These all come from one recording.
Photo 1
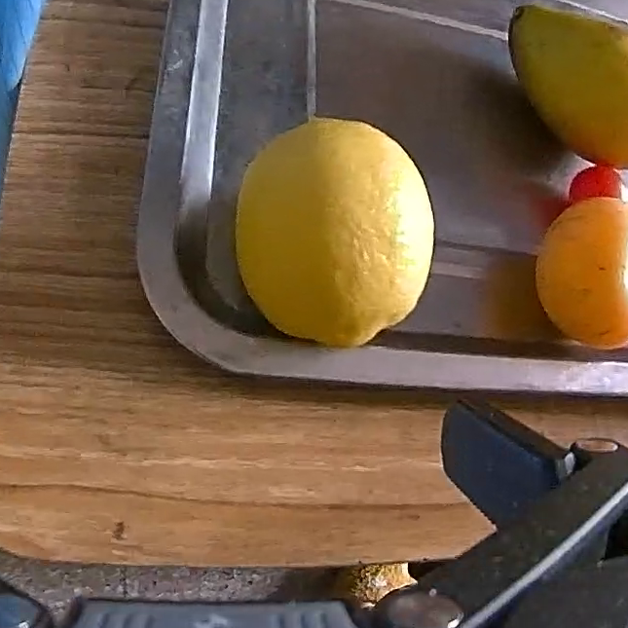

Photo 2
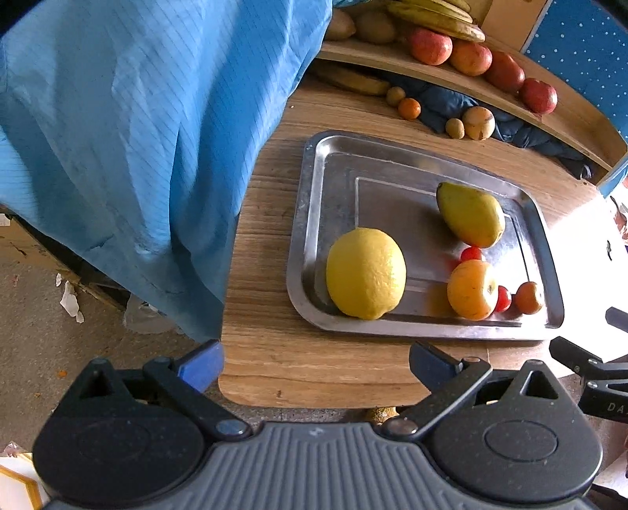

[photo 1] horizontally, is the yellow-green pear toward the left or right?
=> right
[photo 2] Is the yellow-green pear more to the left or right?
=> right
